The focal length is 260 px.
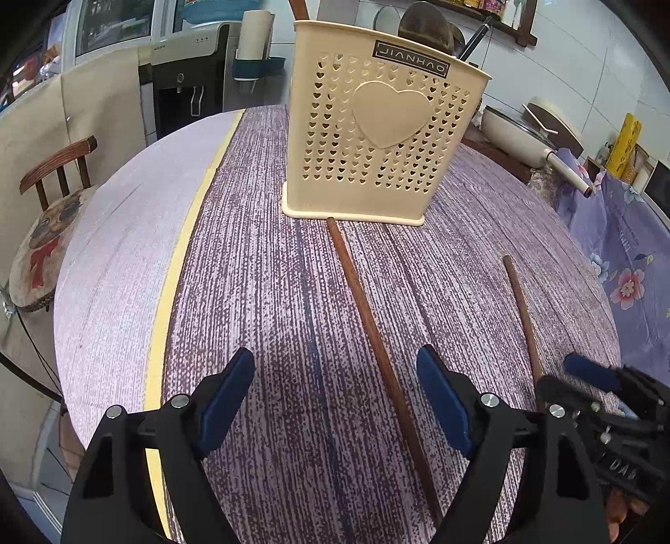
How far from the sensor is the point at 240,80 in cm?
52.9

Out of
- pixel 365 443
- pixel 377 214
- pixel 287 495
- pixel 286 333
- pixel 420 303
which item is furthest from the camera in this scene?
pixel 377 214

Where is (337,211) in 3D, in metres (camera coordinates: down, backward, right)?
(-0.058, -0.210, 0.001)

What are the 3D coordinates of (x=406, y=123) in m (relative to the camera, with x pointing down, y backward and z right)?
(-0.109, -0.148, 0.048)

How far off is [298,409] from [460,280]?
0.156 meters

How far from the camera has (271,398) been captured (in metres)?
0.114

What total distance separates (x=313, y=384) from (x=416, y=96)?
0.612 feet

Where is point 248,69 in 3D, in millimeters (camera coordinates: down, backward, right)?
(-593, -504, -246)

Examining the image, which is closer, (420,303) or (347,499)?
(347,499)

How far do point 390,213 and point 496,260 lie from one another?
0.120 metres

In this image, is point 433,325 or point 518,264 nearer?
point 433,325

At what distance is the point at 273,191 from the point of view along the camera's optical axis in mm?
226

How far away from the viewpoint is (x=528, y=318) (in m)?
0.177

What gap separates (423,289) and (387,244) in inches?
1.91

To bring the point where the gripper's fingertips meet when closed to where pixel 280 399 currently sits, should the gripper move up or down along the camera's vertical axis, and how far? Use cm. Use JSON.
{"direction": "down", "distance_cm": 2.3}

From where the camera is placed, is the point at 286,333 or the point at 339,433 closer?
the point at 339,433

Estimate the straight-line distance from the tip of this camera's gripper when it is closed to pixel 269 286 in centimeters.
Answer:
5.9

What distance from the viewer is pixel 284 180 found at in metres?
0.244

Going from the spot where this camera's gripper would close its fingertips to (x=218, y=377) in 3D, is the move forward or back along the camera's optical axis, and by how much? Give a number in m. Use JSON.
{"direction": "back", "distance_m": 0.047}

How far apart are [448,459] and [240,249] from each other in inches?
7.41

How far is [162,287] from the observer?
0.463 ft

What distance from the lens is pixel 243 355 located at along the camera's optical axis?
10.1cm

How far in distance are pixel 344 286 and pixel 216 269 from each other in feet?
0.285

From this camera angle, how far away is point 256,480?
0.282 feet

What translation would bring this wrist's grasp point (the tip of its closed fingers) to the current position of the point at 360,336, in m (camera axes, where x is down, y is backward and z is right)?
(-0.003, -0.015, 0.014)

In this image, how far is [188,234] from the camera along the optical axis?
175mm

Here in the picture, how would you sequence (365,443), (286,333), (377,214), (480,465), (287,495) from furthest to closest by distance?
(377,214) > (286,333) > (365,443) > (287,495) > (480,465)
